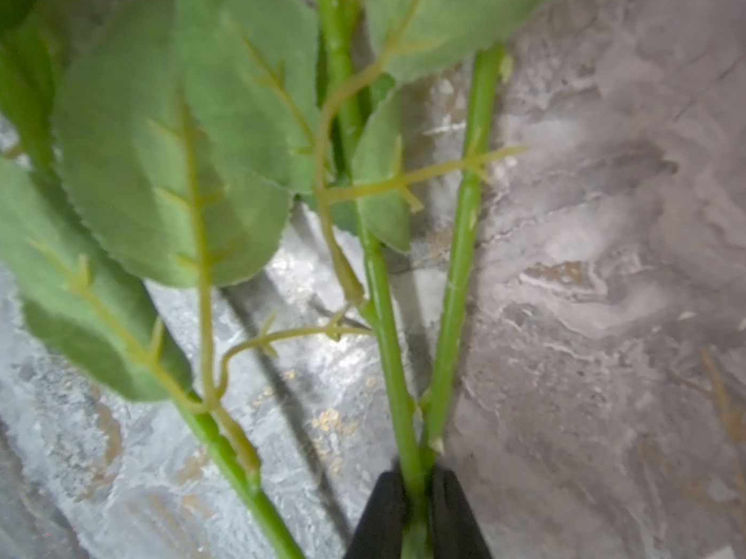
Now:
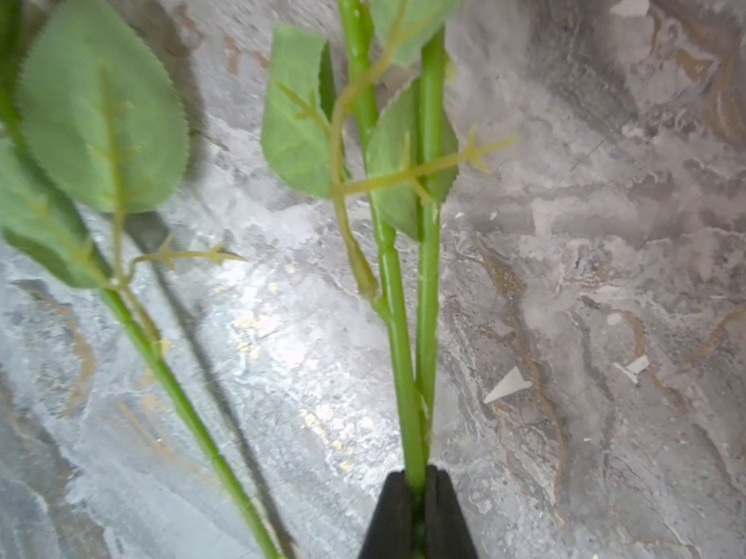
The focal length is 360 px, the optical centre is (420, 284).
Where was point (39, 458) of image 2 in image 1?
[53, 542]
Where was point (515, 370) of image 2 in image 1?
[727, 551]
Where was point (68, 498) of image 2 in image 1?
out of view
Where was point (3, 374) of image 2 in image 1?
[11, 438]
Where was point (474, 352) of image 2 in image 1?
[666, 516]
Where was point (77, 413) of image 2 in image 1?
[99, 499]
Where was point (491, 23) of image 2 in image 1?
out of view
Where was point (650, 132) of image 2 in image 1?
out of view
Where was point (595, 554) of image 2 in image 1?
out of view
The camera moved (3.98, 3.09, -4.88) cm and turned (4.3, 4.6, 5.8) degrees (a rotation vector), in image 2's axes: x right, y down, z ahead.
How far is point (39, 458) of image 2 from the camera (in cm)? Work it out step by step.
In image 1: (53, 542)
Lens distortion: small, but non-square pixels can throw off triangulation
Depth ≈ 15.0 cm
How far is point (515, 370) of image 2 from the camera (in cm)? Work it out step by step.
In image 1: (727, 551)
Lens distortion: small, but non-square pixels can throw off triangulation
Depth ≈ 14.1 cm
